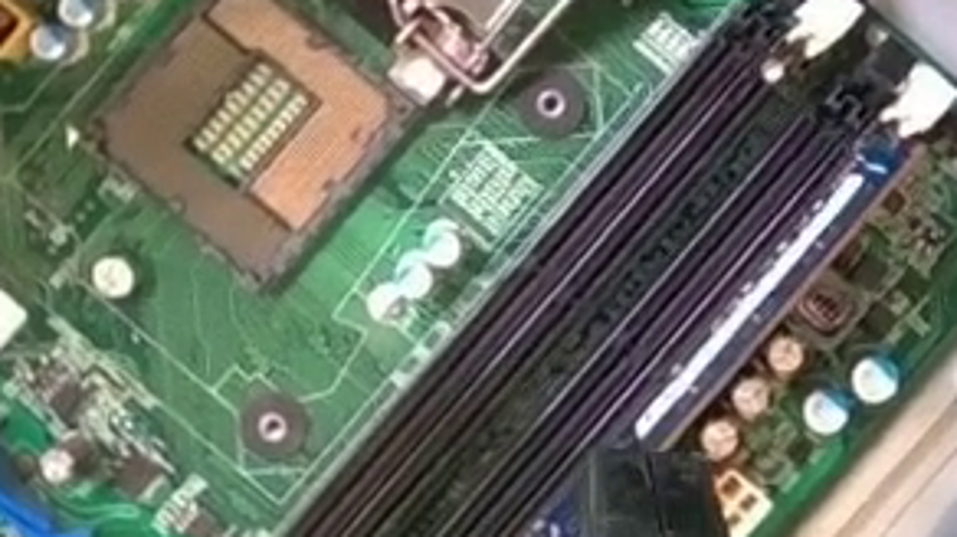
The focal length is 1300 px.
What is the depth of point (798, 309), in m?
0.22
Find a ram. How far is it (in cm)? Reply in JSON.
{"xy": [768, 276], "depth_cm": 21.6}
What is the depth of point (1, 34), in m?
0.22
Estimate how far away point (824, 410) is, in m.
0.22
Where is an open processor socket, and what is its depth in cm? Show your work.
Position in the image: (244, 119)
Opposite edges: (161, 48), (340, 202)
Size in the image = sqrt((340 - 161)^2 + (202 - 48)^2) = 236 px
Physical size: about 4.0 cm
Depth = focal length * physical size / size in the image = 1300 * 4.0 / 236 = 22.0 cm
